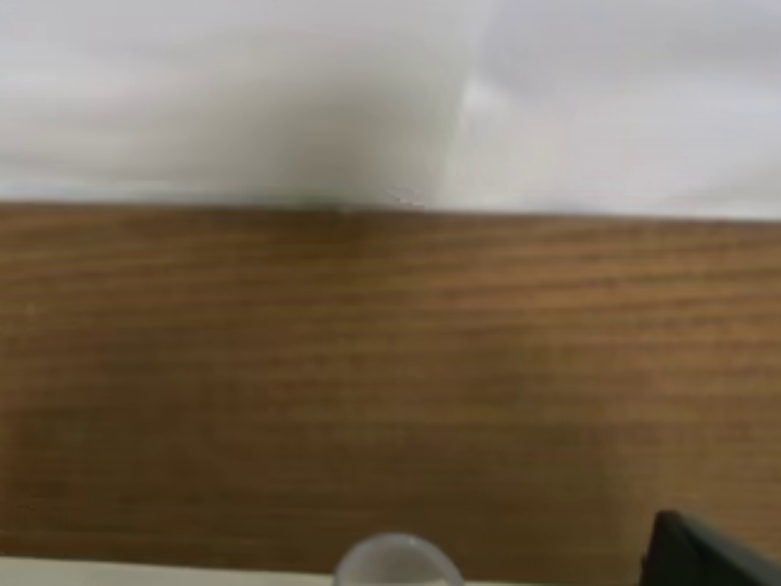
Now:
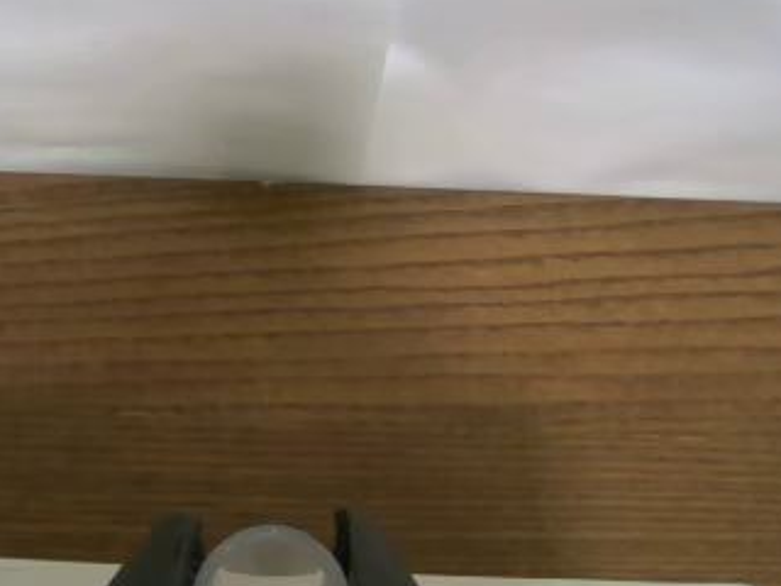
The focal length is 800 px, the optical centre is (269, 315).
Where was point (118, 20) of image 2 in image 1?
[212, 66]
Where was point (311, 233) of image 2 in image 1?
[390, 259]
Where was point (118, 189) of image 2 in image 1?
[206, 218]
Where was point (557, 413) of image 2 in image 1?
[635, 433]
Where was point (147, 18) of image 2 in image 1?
[239, 63]
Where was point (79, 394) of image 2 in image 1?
[175, 413]
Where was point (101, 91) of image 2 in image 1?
[193, 129]
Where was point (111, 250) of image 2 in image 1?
[201, 277]
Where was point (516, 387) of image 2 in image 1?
[593, 407]
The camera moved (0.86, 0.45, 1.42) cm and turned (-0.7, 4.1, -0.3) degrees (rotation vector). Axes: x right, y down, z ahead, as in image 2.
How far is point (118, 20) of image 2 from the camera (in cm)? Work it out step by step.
In image 1: (212, 66)
Lens distortion: small
Without the rotation = (212, 66) rotated by (0.7, -4.1, 0.3) degrees = (155, 53)
Shift in x = 155 - 118 = 37 px
Pixels from centre = 155 - 269 = -114 px
Depth = (focal length * move right - pixels from centre * move ahead) / shift = (800 * 0.86 - (-114) * 1.42) / 37 = (688 - (-161.88)) / 37 = 849.88 / 37 = 23.0 cm
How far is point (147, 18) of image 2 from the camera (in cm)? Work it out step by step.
In image 1: (239, 63)
Lens distortion: small
Without the rotation = (239, 63) rotated by (0.7, -4.1, 0.3) degrees = (183, 51)
Shift in x = 183 - 147 = 36 px
Pixels from centre = 183 - 269 = -86 px
Depth = (focal length * move right - pixels from centre * move ahead) / shift = (800 * 0.86 - (-86) * 1.42) / 36 = (688 - (-122.12)) / 36 = 810.12 / 36 = 22.5 cm
